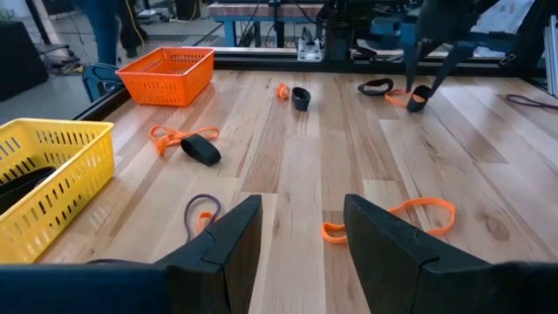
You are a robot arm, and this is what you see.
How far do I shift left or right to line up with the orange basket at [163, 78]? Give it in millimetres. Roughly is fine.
left 188
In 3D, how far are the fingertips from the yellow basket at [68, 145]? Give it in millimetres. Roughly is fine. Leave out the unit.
308
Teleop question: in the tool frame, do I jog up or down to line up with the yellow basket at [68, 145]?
down
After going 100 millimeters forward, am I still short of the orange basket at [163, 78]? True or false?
true
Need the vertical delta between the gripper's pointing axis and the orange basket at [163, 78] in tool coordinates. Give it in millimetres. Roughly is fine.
up 26
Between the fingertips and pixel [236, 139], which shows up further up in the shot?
pixel [236, 139]
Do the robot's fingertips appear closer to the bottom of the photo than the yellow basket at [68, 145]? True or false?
true
